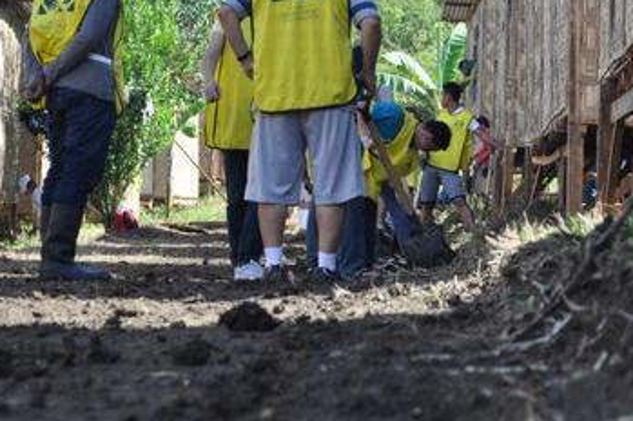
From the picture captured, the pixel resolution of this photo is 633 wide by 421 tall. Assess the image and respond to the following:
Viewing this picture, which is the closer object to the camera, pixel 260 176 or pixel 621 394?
pixel 621 394

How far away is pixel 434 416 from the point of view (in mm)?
3186

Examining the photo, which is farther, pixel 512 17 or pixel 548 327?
pixel 512 17

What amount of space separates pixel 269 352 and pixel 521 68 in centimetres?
1420

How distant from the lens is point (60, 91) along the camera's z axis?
805 cm

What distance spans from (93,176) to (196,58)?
1175 inches

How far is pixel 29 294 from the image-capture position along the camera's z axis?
23.1 feet

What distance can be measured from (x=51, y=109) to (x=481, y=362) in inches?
185

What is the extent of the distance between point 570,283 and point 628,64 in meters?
6.52

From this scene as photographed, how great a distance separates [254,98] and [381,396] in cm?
492

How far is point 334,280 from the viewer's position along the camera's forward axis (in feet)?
25.4

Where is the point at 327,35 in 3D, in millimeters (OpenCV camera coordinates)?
(54, -882, 7998)

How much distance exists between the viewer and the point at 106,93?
8.07 meters

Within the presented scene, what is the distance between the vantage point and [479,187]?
87.1 feet

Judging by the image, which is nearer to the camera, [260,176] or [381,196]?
[260,176]

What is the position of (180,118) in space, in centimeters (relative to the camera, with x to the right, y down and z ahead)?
(-289, -195, 3393)

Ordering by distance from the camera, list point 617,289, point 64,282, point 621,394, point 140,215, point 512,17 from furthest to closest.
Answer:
1. point 140,215
2. point 512,17
3. point 64,282
4. point 617,289
5. point 621,394

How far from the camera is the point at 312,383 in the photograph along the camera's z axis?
3.79 meters

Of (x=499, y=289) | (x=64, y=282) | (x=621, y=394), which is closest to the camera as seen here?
(x=621, y=394)

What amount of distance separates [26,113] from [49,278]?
237cm

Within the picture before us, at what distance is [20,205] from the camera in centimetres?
2487

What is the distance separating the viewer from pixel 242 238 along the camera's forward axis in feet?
29.1

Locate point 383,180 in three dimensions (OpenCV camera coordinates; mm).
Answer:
(431, -192, 10218)
